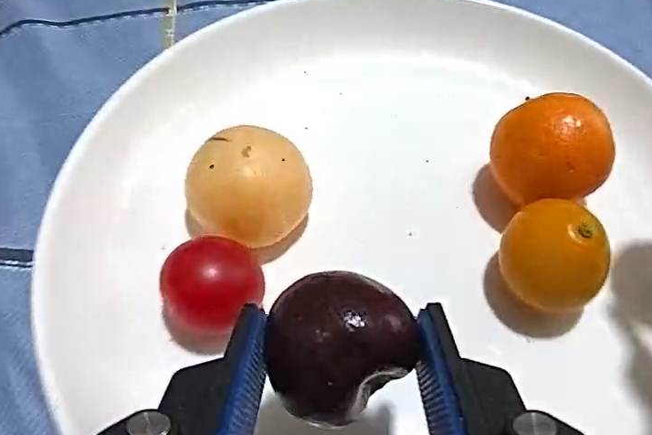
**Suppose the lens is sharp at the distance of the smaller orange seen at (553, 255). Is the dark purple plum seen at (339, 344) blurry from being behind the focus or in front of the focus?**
in front of the focus

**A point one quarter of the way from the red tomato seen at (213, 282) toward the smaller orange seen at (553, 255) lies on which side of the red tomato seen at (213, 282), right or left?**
right

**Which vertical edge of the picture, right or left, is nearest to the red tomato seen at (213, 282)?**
left

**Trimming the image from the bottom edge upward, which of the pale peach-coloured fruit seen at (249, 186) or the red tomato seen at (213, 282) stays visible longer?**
the pale peach-coloured fruit

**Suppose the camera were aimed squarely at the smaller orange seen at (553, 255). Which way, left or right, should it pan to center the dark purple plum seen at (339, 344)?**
left

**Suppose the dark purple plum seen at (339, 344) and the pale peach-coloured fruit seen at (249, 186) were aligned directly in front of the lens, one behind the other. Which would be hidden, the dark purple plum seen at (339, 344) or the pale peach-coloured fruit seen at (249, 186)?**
the pale peach-coloured fruit

